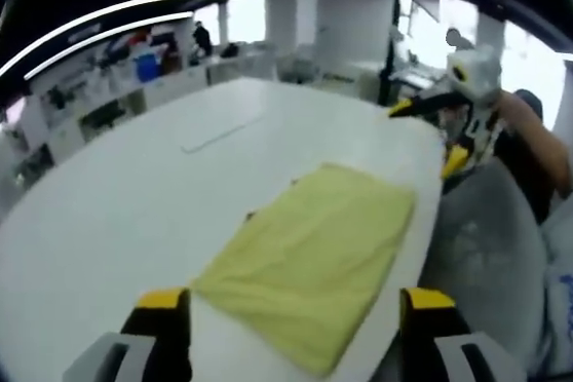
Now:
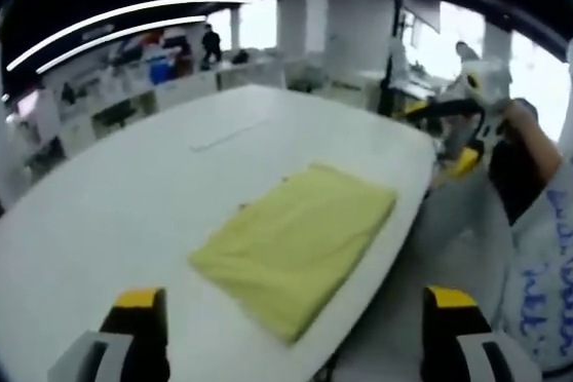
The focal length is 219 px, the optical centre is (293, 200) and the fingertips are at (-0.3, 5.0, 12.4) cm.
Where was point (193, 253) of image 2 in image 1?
[197, 279]
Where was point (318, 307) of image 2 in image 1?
[350, 334]
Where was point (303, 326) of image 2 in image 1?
[336, 357]
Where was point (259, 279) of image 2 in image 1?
[279, 307]
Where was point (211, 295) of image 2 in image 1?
[226, 326]
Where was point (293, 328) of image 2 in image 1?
[326, 361]
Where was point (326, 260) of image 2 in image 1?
[353, 277]
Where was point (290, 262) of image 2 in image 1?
[313, 283]
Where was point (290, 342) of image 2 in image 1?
[323, 376]
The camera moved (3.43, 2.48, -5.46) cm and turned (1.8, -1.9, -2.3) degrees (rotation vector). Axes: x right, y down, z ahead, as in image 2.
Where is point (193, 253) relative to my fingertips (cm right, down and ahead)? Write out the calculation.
In image 1: (197, 279)
Lens distortion: too large to triangulate
Depth ≈ 32.4 cm
Right of the camera ≈ -16.2 cm
Down from the camera ≈ 8.6 cm
Offset = (right, down, depth) - fingertips = (-16.2, 8.6, 32.4) - (-0.3, 5.0, 12.4) = (-15.9, 3.6, 20.0) cm
Between the fingers? no
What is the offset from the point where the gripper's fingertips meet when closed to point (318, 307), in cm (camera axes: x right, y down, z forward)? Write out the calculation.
In image 1: (350, 334)
Lens distortion: too large to triangulate
Depth ≈ 26.3 cm
Right of the camera ≈ 3.4 cm
Down from the camera ≈ 14.1 cm
Offset = (right, down, depth) - fingertips = (3.4, 14.1, 26.3) - (-0.3, 5.0, 12.4) = (3.7, 9.1, 13.9) cm
Between the fingers? no
